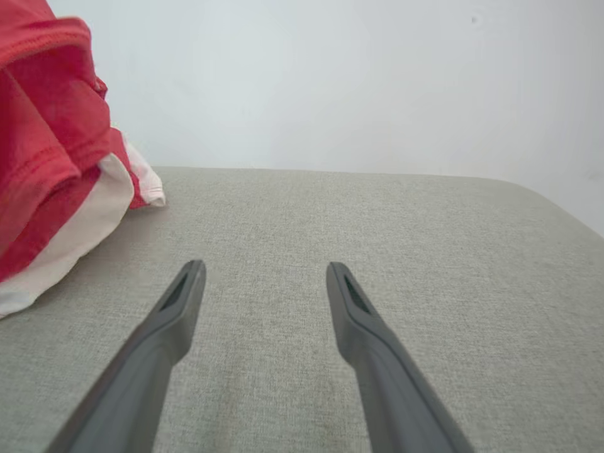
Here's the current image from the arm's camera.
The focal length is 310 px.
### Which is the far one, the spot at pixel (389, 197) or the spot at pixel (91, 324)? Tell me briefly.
The farther one is the spot at pixel (389, 197).

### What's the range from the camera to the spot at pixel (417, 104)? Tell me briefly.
That's 631 mm.

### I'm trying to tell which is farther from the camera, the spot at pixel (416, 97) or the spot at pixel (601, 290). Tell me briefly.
My answer is the spot at pixel (416, 97).

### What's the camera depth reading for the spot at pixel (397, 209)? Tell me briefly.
Looks like 336 mm.

